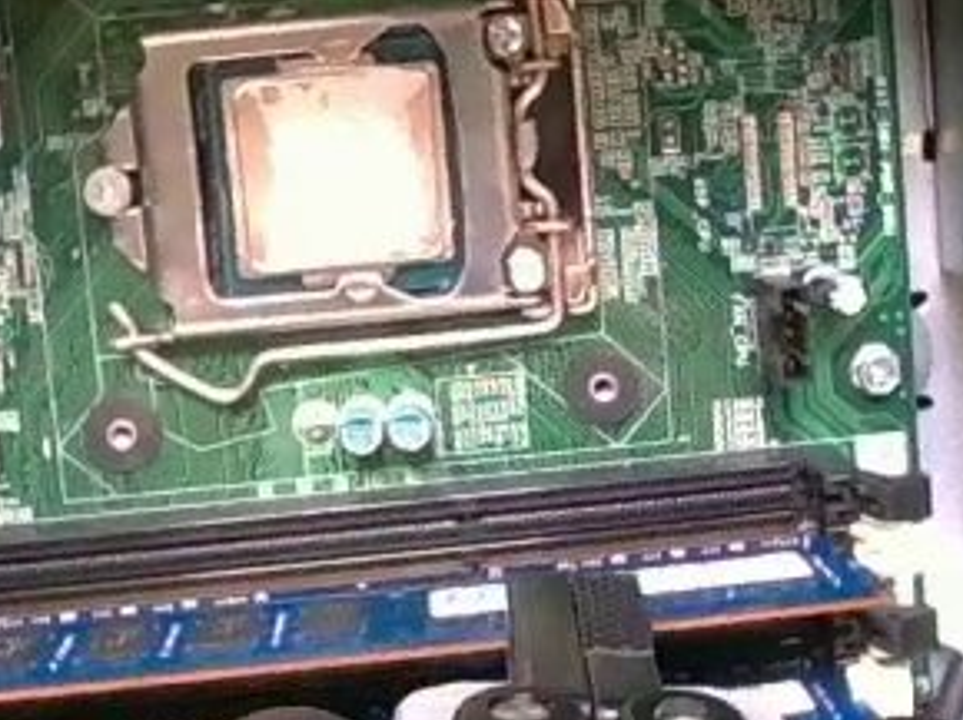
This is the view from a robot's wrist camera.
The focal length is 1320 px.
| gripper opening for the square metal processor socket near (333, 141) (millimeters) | 32 |
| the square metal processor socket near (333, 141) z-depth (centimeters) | 20 |
